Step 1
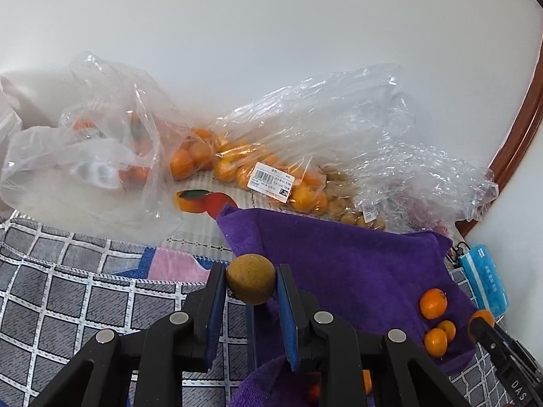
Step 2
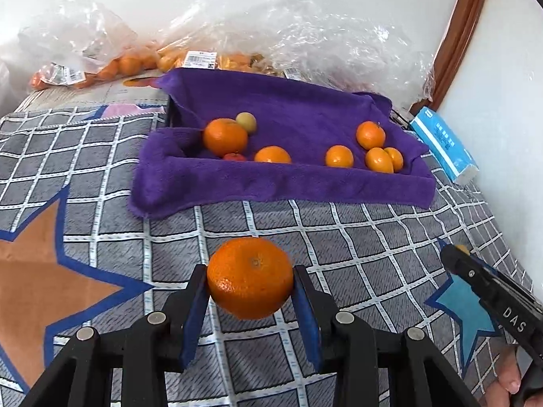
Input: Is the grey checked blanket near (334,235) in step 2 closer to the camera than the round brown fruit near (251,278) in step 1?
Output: No
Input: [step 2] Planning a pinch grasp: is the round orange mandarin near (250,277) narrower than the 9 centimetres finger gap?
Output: Yes
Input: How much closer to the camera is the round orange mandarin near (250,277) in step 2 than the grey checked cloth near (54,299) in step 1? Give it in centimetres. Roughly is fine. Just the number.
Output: 6
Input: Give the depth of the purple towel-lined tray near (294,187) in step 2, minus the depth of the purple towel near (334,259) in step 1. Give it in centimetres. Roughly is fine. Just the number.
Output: -7
